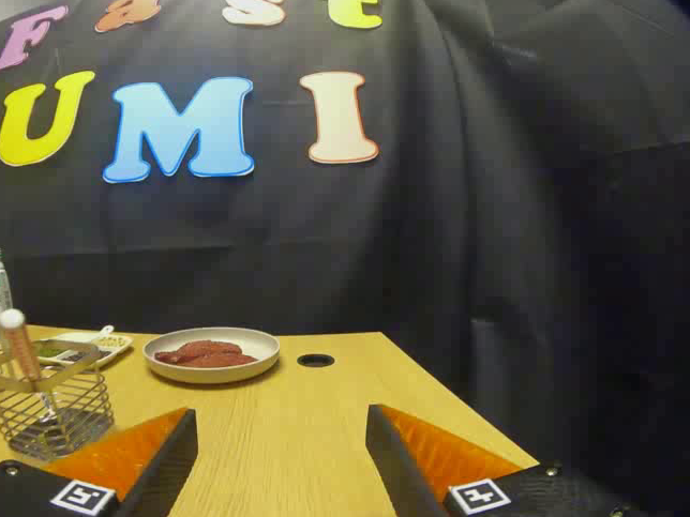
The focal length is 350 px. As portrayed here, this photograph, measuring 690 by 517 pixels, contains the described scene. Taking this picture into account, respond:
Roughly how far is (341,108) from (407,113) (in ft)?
0.540

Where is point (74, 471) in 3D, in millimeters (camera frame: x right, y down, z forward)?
(-80, 76, 63)

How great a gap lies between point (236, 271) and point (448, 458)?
67.0cm

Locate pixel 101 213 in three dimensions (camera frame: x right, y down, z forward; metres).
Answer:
(-0.529, -0.124, 0.634)

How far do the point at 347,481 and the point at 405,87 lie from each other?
92.5 centimetres

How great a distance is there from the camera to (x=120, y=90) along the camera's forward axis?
0.645 m

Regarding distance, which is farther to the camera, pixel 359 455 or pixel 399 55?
pixel 399 55

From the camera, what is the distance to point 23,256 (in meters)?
0.568

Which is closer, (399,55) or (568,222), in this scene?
(568,222)

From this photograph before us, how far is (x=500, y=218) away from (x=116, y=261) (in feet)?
2.770

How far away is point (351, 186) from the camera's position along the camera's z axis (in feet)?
2.542

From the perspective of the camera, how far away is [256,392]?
0.371m

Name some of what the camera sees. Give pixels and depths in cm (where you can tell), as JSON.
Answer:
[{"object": "small tray", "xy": [81, 346]}, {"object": "wire basket", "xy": [53, 407]}, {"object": "shallow bowl", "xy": [212, 354], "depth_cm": 44.2}, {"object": "wooden table", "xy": [280, 476], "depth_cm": 20.4}, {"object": "spoon", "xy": [20, 348]}]

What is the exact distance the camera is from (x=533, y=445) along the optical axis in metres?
0.570

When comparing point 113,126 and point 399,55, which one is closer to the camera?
point 113,126

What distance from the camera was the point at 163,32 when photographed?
2.215ft

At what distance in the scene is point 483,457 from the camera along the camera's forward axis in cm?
9.5

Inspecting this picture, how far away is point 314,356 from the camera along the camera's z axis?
1.697 ft
